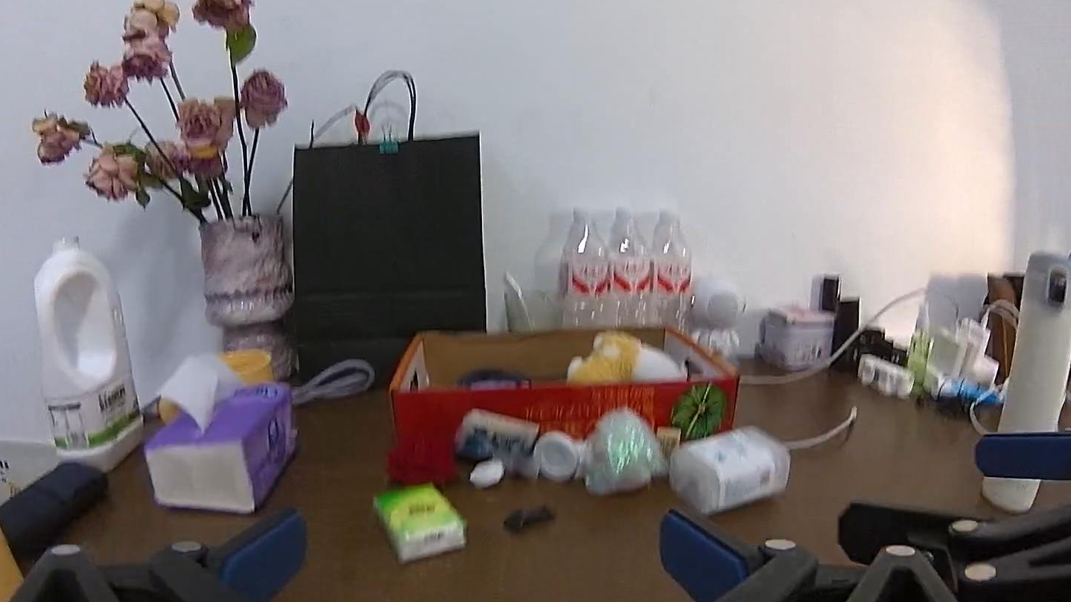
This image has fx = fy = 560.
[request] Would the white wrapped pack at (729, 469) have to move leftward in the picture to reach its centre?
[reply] yes
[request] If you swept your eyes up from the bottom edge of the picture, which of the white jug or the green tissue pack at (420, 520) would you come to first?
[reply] the green tissue pack
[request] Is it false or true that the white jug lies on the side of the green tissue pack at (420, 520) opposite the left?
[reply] false
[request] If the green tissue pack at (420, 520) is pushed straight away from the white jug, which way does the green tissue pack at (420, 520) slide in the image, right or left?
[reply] right
